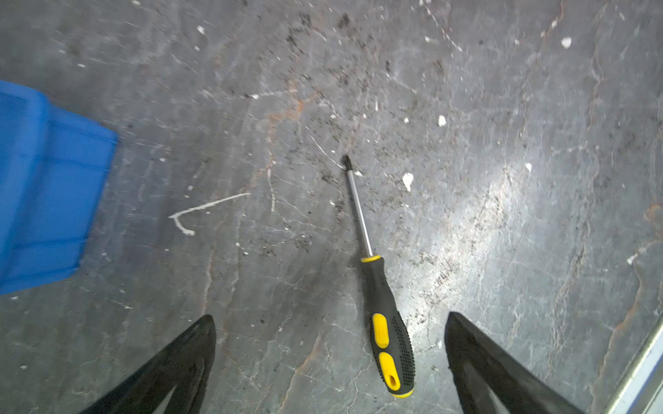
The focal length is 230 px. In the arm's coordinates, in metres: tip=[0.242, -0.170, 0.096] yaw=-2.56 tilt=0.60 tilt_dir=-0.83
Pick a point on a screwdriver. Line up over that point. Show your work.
Screwdriver: pixel (390, 338)
Where the gripper would land: (340, 286)
Error right in the picture ≈ 0.033 m
Error up in the picture ≈ -0.026 m
Picture right, in the arm's axes = (cos(yaw), sin(yaw)) = (cos(-2.56), sin(-2.56)) = (-0.836, -0.549)
Picture up, in the arm's axes = (-sin(yaw), cos(yaw)) = (0.549, -0.836)
Move = error right · picture right + error up · picture up = 0.033 · (-0.836, -0.549) + (-0.026) · (0.549, -0.836) = (-0.042, 0.004) m
New position = tip + move = (0.242, -0.170) + (-0.042, 0.004) = (0.200, -0.166) m
Length of the move = √((-0.042)² + 0.004²) = 0.042 m
Already lined up (within 0.02 m)? 0.042 ≥ 0.02, so no
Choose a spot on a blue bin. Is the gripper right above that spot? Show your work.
Blue bin: pixel (56, 148)
Where the gripper would land: (340, 286)
Error right in the picture ≈ -0.197 m
Error up in the picture ≈ 0.094 m
Picture right, in the arm's axes = (cos(yaw), sin(yaw)) = (cos(-2.56), sin(-2.56)) = (-0.836, -0.549)
Picture up, in the arm's axes = (-sin(yaw), cos(yaw)) = (0.549, -0.836)
Move = error right · picture right + error up · picture up = -0.197 · (-0.836, -0.549) + 0.094 · (0.549, -0.836) = (0.216, 0.030) m
New position = tip + move = (0.242, -0.170) + (0.216, 0.030) = (0.458, -0.140) m
Length of the move = √(0.216² + 0.030²) = 0.218 m
Lined up (within 0.02 m)? 0.218 ≥ 0.02, so no
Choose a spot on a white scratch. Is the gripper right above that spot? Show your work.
White scratch: pixel (187, 232)
Where the gripper would land: (340, 286)
Error right in the picture ≈ -0.125 m
Error up in the picture ≈ 0.039 m
Picture right, in the arm's axes = (cos(yaw), sin(yaw)) = (cos(-2.56), sin(-2.56)) = (-0.836, -0.549)
Picture up, in the arm's axes = (-sin(yaw), cos(yaw)) = (0.549, -0.836)
Move = error right · picture right + error up · picture up = -0.125 · (-0.836, -0.549) + 0.039 · (0.549, -0.836) = (0.126, 0.036) m
New position = tip + move = (0.242, -0.170) + (0.126, 0.036) = (0.368, -0.134) m
Length of the move = √(0.126² + 0.036²) = 0.131 m
Lined up (within 0.02 m)? 0.131 ≥ 0.02, so no
